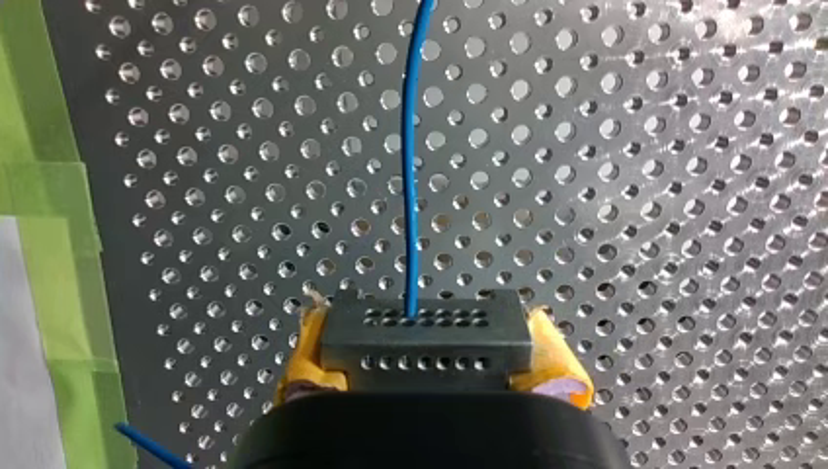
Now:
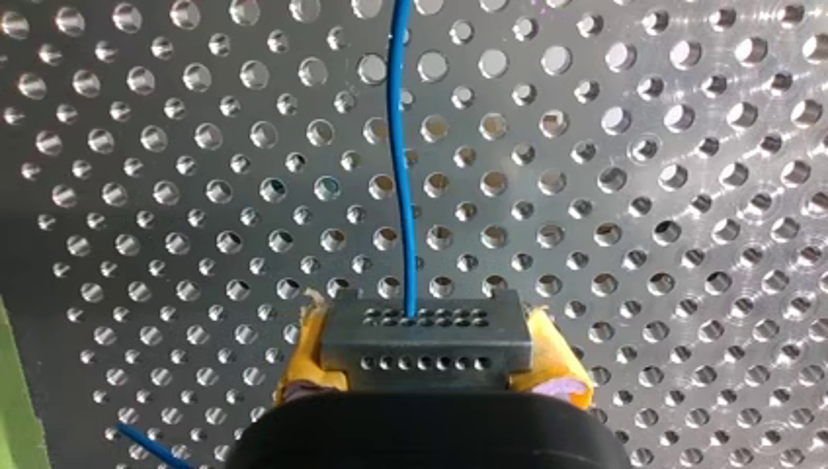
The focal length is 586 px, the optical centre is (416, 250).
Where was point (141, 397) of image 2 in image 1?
[176, 396]
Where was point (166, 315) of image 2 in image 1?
[198, 328]
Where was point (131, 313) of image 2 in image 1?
[171, 329]
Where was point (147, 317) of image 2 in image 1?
[183, 332]
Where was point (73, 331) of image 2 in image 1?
[123, 345]
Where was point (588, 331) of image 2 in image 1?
hidden
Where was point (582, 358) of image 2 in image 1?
hidden
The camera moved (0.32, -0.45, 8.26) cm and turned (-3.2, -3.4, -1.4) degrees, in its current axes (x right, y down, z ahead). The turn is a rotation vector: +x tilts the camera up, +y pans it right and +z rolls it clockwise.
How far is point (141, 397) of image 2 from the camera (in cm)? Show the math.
Match in image 1: (176, 396)
Lens distortion: small
Without the rotation = (176, 396) rotated by (3.2, 3.4, 1.4) degrees = (215, 354)
Shift in x = 215 - 141 = 74 px
Pixels from centre = 215 - 416 = -201 px
Depth = (focal length × move right - pixels from centre × move ahead) / shift = (586 × 0.32 - (-201) × 8.26) / 74 = (187.52 - (-1660.26)) / 74 = 1847.78 / 74 = 25.0 cm
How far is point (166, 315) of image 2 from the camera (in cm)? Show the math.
Match in image 1: (198, 328)
Lens distortion: small
Without the rotation = (198, 328) rotated by (3.2, 3.4, 1.4) degrees = (236, 289)
Shift in x = 236 - 166 = 70 px
Pixels from centre = 236 - 416 = -180 px
Depth = (focal length × move right - pixels from centre × move ahead) / shift = (586 × 0.32 - (-180) × 8.26) / 70 = (187.52 - (-1486.8)) / 70 = 1674.32 / 70 = 23.9 cm
